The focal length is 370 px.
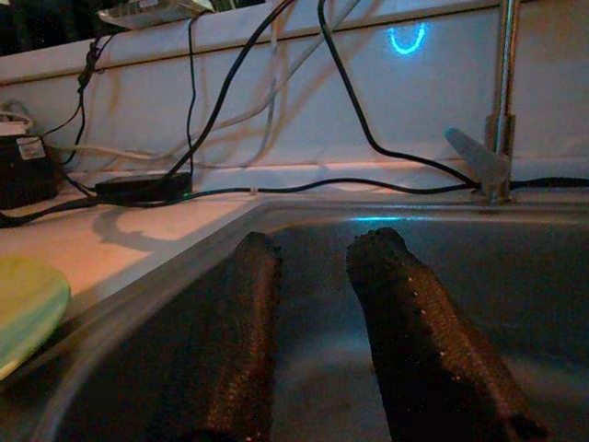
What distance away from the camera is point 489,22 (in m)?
0.369

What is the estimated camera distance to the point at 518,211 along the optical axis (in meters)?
0.357

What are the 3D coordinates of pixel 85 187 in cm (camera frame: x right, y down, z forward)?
(-32.9, -4.2, 58.5)

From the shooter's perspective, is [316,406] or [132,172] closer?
[316,406]

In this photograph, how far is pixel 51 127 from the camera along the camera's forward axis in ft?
2.106

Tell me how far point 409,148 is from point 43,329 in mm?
396

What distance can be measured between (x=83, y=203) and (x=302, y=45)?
0.350 metres

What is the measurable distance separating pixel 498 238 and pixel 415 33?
234 mm

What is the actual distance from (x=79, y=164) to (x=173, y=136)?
0.696 ft

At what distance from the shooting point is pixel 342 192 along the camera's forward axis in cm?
47.1

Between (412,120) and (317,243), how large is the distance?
0.184 metres

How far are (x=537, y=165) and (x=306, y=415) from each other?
363 millimetres

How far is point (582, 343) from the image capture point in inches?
13.36

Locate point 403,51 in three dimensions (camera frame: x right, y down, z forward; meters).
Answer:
(0.124, -0.181, 0.410)

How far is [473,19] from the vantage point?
37.3cm

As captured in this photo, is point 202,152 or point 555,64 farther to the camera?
point 202,152

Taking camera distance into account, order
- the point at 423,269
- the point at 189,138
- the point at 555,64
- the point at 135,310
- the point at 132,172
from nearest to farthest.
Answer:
the point at 423,269, the point at 135,310, the point at 555,64, the point at 189,138, the point at 132,172

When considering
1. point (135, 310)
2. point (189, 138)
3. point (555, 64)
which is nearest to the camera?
point (135, 310)

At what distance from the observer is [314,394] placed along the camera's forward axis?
0.380 metres

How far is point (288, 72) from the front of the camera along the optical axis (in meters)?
0.408

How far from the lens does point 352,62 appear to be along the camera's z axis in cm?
43.3

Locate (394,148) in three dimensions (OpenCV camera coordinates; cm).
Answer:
(12.4, -8.0, 45.1)
